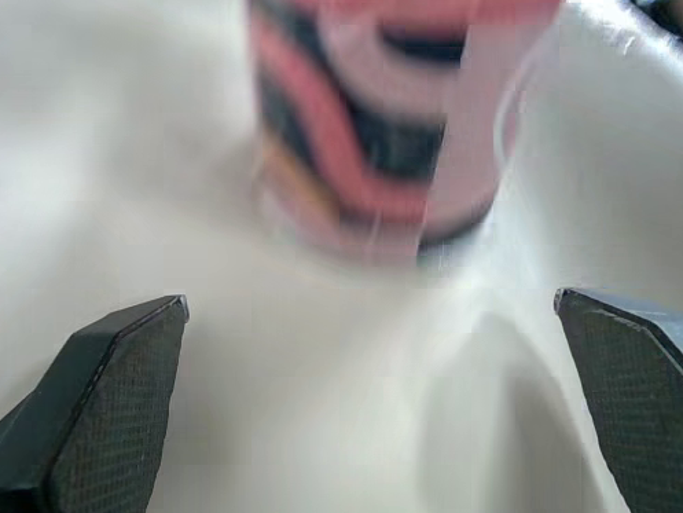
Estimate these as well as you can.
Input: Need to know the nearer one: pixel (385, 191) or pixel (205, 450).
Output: pixel (205, 450)
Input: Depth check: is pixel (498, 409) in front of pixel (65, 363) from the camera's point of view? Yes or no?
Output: No.
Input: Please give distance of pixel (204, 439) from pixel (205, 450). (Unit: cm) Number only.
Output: 0.2
